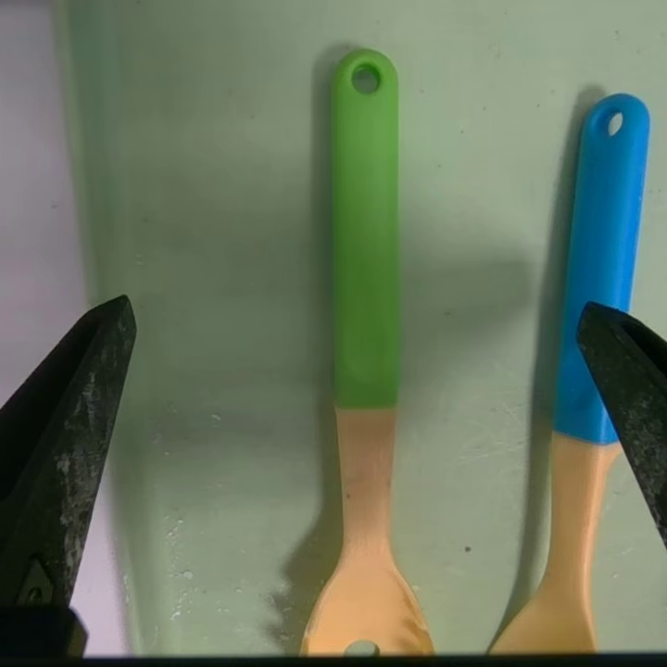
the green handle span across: 0.014 m
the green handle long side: 0.078 m
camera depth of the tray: 0.132 m
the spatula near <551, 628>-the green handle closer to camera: the green handle
